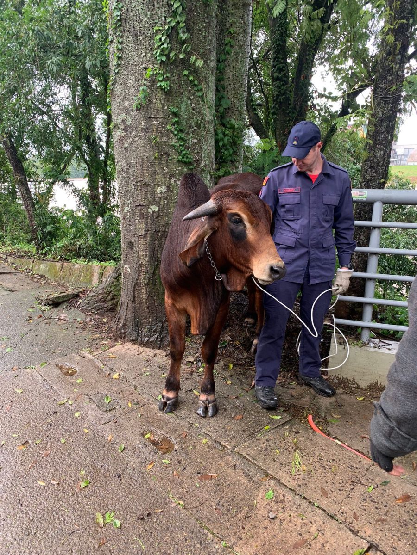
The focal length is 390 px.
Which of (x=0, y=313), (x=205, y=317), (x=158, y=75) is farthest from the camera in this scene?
(x=0, y=313)

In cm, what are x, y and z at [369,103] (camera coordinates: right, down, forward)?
(179, -193, 436)

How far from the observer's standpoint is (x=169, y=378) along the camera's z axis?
3.15 m

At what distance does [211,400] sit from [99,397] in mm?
946

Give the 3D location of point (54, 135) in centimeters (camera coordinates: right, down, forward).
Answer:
(-300, -277, 764)

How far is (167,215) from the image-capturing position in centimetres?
402

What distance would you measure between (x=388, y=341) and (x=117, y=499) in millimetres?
2786

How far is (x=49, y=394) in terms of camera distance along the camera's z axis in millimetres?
3342

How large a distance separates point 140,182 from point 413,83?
3738 mm

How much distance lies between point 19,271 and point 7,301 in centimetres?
273

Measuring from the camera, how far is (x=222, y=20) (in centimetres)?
457

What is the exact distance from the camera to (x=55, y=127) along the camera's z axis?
7719 millimetres

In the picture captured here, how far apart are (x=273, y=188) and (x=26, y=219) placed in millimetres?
9562

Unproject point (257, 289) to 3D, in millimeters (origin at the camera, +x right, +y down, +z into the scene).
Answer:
(512, 129, 4109)

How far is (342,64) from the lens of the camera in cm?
630

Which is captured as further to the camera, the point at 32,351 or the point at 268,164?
the point at 268,164

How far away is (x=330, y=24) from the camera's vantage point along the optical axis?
7.34 m

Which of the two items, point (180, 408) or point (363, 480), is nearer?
point (363, 480)

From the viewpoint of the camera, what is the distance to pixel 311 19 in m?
6.79

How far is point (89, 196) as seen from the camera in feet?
28.0

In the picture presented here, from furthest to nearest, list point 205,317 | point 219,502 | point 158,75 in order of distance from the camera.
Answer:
point 158,75 > point 205,317 > point 219,502

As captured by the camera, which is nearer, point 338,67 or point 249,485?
point 249,485

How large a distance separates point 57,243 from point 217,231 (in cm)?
704
